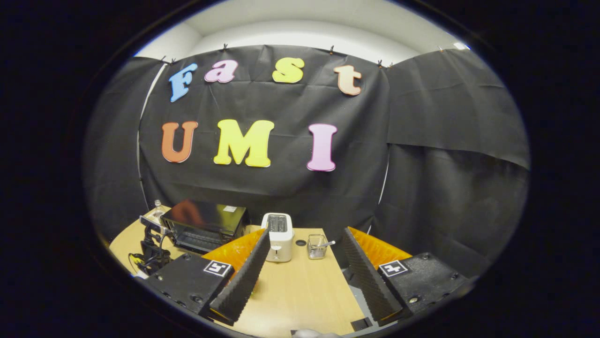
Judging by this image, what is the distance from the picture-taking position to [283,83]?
800 millimetres

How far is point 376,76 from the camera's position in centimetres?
79.3

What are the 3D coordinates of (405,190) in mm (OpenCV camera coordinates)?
(583, 117, 693)

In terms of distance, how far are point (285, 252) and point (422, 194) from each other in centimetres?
70.9

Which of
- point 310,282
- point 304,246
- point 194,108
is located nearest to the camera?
point 310,282

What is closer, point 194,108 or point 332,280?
point 332,280

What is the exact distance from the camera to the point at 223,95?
761 mm

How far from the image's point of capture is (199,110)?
0.75m

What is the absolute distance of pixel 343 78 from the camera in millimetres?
811

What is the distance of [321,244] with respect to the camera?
0.58m

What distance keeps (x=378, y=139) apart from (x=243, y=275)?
101.3 cm

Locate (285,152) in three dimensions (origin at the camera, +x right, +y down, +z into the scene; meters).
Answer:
(-0.095, -0.128, 0.859)

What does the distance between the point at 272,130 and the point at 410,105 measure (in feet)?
2.83

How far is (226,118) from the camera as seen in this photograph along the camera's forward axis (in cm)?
79.2

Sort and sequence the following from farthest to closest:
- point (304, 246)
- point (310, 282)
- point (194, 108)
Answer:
point (194, 108) > point (304, 246) > point (310, 282)

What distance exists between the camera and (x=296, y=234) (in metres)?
0.73

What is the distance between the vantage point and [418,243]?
20.08 inches

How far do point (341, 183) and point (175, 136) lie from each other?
1.19 m

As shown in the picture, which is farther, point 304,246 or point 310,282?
point 304,246

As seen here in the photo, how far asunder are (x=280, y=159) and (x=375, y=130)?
644mm

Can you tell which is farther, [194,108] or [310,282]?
[194,108]

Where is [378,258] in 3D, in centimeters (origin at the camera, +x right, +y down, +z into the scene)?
(5.6, 7.1, 8.3)

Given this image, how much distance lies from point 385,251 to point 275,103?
93.6 cm
